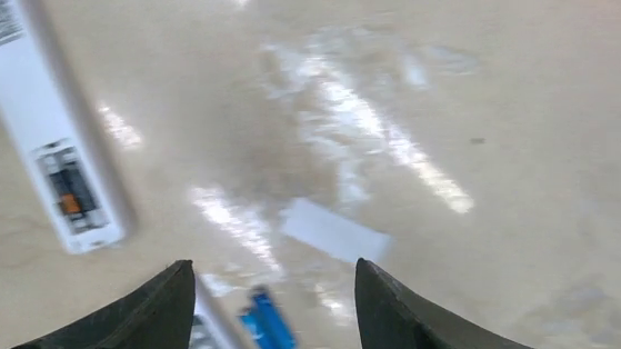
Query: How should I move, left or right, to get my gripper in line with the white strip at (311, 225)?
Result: Right.
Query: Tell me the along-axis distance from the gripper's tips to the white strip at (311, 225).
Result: ~0.080m.
